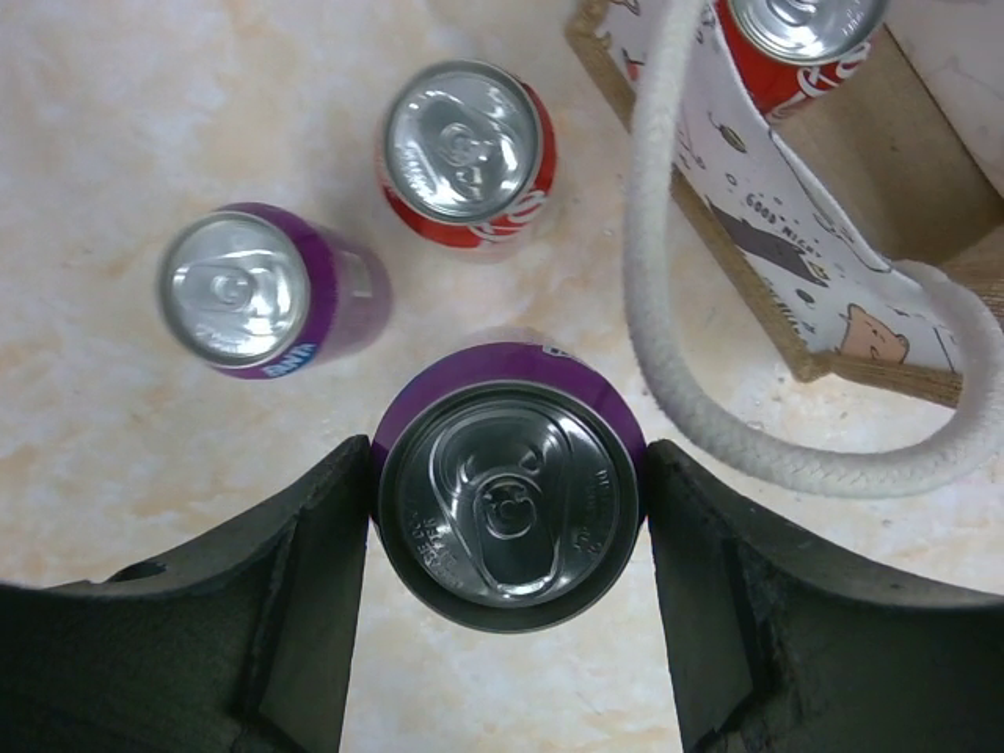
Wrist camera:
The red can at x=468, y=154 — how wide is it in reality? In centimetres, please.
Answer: The red can at x=468, y=154: about 5.8 centimetres.
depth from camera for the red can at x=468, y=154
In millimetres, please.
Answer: Approximately 203 millimetres.
